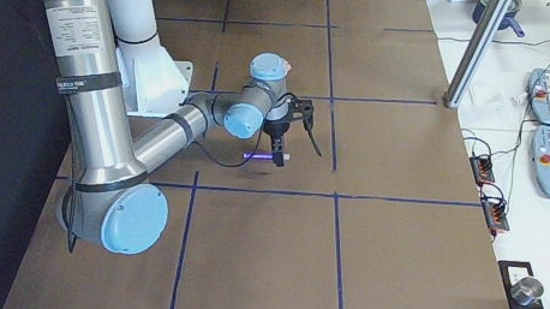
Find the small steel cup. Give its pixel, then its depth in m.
(526, 290), 1.085 m
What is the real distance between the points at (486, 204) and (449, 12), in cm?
105.7
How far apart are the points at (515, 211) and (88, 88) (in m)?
1.26
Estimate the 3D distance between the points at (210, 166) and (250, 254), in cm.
31.3
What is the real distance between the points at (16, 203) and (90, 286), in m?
0.39
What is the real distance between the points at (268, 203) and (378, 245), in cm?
31.3
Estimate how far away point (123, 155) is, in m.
0.69
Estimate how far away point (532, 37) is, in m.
1.83
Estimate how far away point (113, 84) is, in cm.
65.2
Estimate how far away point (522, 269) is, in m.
1.15
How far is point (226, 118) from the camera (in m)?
0.96
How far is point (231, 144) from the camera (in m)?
1.35
